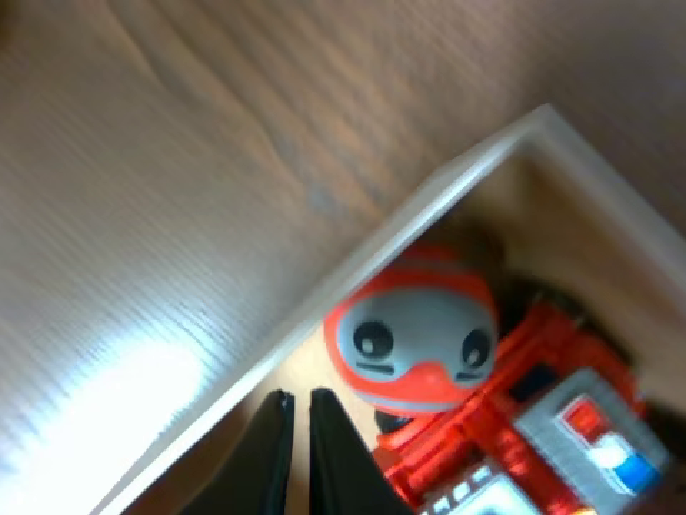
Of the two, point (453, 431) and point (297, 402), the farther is point (297, 402).
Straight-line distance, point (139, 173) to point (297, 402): thirteen centimetres.
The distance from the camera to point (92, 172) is twenty centimetres.
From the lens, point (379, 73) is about twenty-one centimetres away.
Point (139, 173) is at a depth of twenty centimetres.
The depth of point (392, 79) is twenty-one centimetres.
